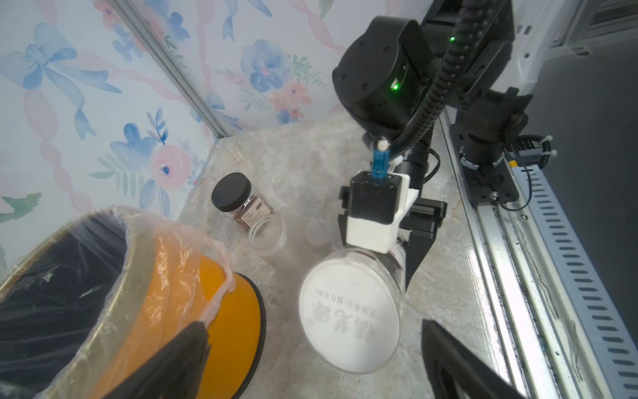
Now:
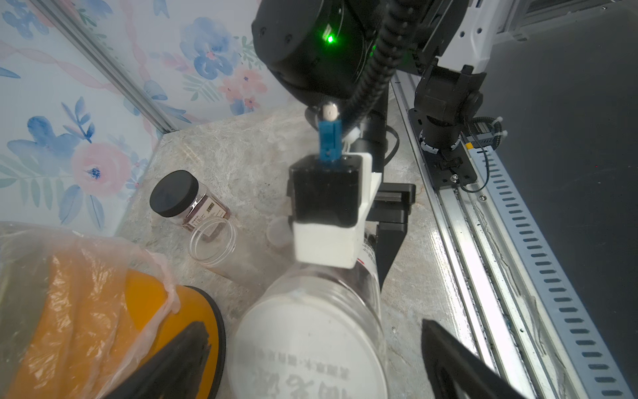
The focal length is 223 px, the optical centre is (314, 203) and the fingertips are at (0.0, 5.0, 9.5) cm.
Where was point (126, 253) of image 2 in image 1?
[200, 238]
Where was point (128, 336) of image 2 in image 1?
[201, 303]
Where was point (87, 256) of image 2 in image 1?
[177, 237]
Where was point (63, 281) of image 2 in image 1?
[164, 253]
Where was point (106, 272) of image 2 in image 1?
[189, 251]
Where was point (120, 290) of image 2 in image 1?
[196, 266]
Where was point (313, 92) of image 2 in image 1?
[373, 123]
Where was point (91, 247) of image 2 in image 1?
[179, 230]
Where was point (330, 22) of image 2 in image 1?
[397, 76]
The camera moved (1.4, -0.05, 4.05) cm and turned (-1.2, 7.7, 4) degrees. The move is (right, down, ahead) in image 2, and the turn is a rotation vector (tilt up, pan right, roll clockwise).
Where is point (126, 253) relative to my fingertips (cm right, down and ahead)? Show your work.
In image 1: (200, 238)
Lens distortion: small
With the camera's turn undone = (200, 238) rotated by (1.2, -7.7, -4) degrees = (163, 246)
Disparity in x = 163 − 126 = 37 px
Pixels from centre = 163 − 314 = -151 px
Depth = (focal length × move right − pixels from centre × move ahead) / disparity = (223 × 1.4 − (-151) × 4.05) / 37 = (312.2 − (-611.55)) / 37 = 923.75 / 37 = 25.0 cm
Right of the camera ≈ -21.1 cm
Down from the camera ≈ 5.2 cm
Offset = (right, down, depth) − fingertips = (-21.1, 5.2, 25.0) − (0.0, 5.0, 9.5) = (-21.1, 0.2, 15.5) cm
If I closed now, would that point be between the fingertips? no
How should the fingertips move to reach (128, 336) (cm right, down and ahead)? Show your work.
In image 1: (201, 303)
Lens distortion: small
With the camera's turn undone = (201, 303) rotated by (1.2, -7.7, -4) degrees = (170, 314)
Disparity in x = 170 − 128 = 42 px
Pixels from centre = 170 − 314 = -144 px
Depth = (focal length × move right − pixels from centre × move ahead) / disparity = (223 × 1.4 − (-144) × 4.05) / 42 = (312.2 − (-583.2)) / 42 = 895.4 / 42 = 21.3 cm
Right of the camera ≈ -17.8 cm
Down from the camera ≈ 11.9 cm
Offset = (right, down, depth) − fingertips = (-17.8, 11.9, 21.3) − (0.0, 5.0, 9.5) = (-17.8, 6.9, 11.8) cm
If I closed now, would that point be between the fingertips? no
